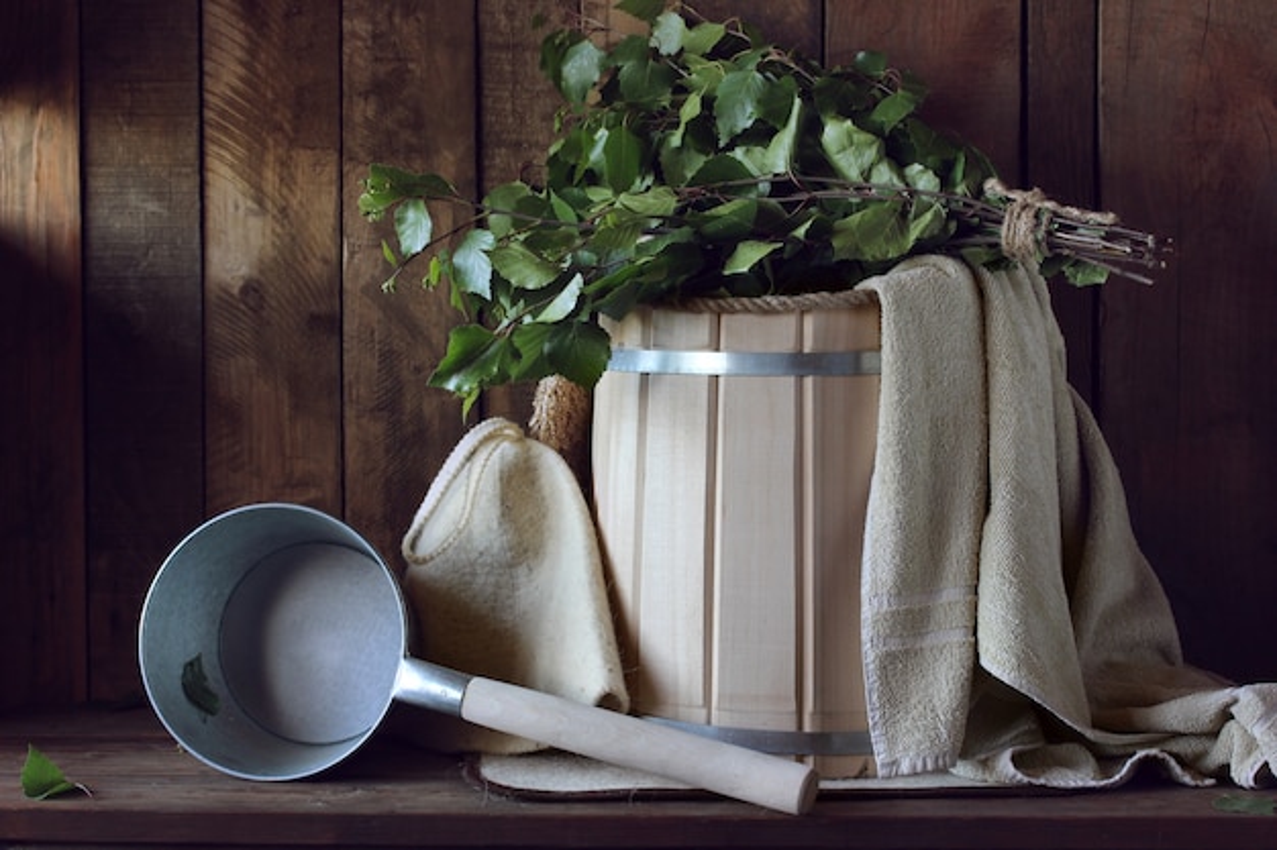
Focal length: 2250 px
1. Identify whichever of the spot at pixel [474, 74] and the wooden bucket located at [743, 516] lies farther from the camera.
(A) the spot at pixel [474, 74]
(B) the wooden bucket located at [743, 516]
(A)
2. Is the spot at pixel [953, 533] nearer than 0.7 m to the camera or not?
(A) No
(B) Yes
(A)
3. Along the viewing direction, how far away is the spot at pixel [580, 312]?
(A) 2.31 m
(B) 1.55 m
(B)
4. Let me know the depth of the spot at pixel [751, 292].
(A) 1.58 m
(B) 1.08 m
(A)
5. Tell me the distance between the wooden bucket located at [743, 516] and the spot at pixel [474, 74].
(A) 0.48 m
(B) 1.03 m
(A)
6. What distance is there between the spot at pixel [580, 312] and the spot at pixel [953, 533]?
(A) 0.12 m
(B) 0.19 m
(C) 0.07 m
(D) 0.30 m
(D)
